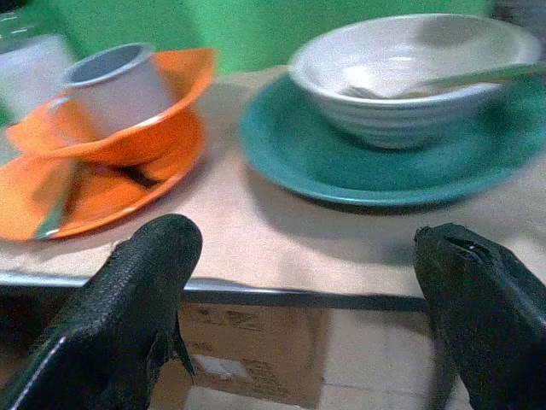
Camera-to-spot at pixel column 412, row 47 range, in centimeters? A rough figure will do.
27 cm
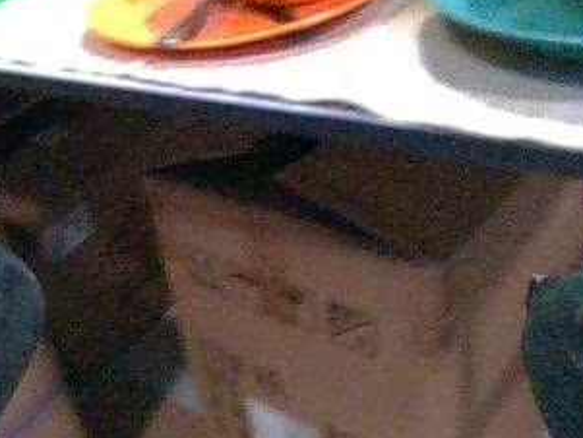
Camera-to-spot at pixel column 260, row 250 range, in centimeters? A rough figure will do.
70 cm
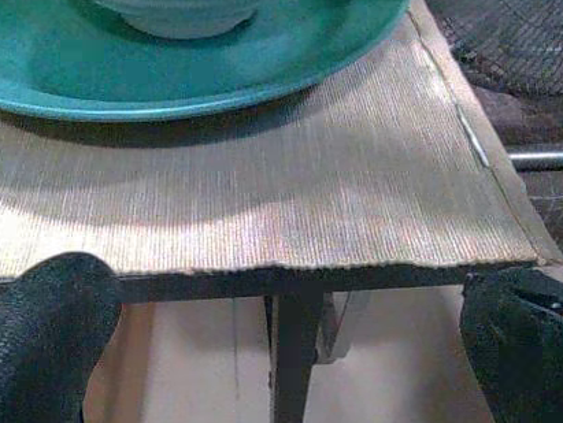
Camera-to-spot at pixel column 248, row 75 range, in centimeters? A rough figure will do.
22 cm
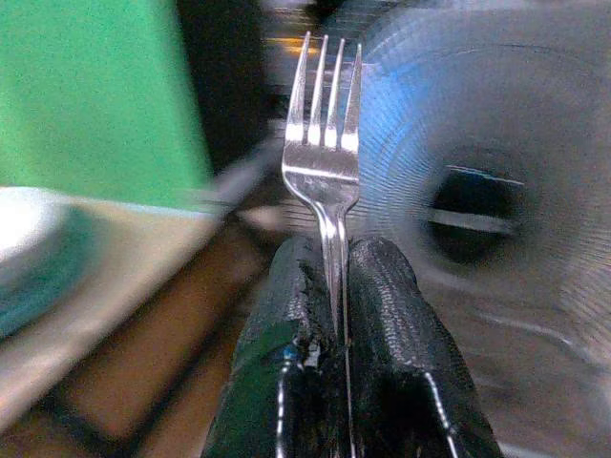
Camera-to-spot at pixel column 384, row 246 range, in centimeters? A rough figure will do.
9 cm
